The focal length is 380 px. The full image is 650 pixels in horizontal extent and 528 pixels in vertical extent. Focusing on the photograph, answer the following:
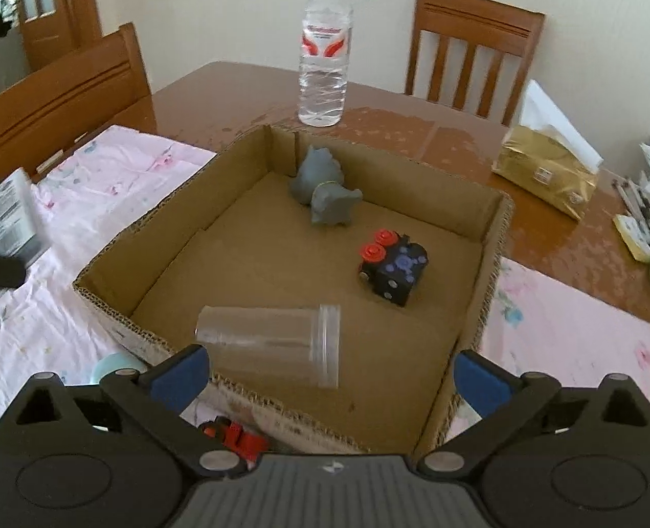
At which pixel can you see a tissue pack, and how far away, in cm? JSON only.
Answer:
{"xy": [544, 172], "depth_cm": 39.1}

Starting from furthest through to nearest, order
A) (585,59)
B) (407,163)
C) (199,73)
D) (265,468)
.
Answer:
1. (585,59)
2. (199,73)
3. (407,163)
4. (265,468)

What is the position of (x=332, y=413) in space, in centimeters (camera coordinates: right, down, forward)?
(0.4, 9.9, 24.0)

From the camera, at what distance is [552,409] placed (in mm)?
75

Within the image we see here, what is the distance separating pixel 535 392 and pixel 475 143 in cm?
49.0

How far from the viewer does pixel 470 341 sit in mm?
211

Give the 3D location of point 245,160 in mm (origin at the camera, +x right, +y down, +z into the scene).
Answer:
(-79, -103, 363)

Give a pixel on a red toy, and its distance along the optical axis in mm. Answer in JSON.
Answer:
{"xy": [236, 437], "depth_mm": 214}

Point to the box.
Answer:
(491,248)

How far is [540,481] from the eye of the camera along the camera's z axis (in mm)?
45

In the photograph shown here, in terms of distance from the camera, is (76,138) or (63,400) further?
(76,138)

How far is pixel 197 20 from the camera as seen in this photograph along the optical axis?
1.316 m

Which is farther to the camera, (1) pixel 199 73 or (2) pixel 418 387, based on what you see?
(1) pixel 199 73

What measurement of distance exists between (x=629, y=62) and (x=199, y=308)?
128.3 cm

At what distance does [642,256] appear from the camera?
1.147ft

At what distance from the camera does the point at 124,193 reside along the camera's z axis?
0.399 metres

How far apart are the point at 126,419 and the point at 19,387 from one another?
0.294 m

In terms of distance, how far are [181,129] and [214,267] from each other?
295 mm

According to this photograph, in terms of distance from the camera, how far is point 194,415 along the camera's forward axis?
0.247 meters

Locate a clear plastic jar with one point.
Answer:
[269, 343]

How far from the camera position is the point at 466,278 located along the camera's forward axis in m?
0.318
